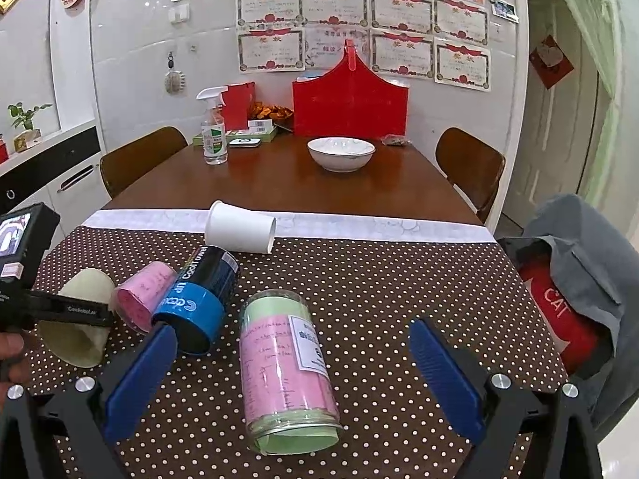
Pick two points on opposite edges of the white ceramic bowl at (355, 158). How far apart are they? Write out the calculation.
True span ≈ 14.9 cm
Edges: (311, 154), (372, 154)
Apparent span = 372 − 311 = 61 px
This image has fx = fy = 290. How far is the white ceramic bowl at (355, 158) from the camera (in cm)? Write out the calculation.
Depth = focal length × true span ÷ apparent span = 290 × 14.9 ÷ 61 = 70.8 cm
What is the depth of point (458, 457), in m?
0.16
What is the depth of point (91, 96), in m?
1.13
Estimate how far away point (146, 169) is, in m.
0.85
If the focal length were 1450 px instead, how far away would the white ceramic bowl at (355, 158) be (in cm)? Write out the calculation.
Depth = focal length × true span ÷ apparent span = 1450 × 14.9 ÷ 61 = 354.2 cm
